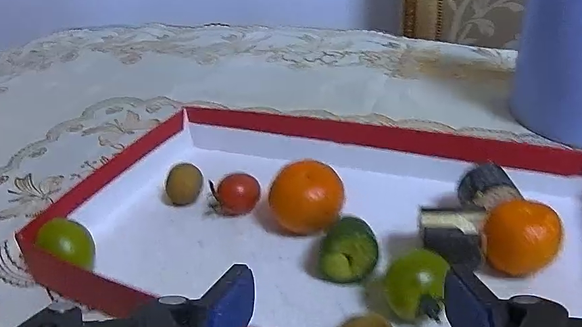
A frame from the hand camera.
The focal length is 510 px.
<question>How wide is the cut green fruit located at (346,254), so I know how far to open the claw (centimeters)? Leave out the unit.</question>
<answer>2.9</answer>
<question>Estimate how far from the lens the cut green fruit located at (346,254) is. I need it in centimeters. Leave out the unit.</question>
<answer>24.6</answer>
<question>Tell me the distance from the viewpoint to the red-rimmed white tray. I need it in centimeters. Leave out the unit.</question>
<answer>27.8</answer>
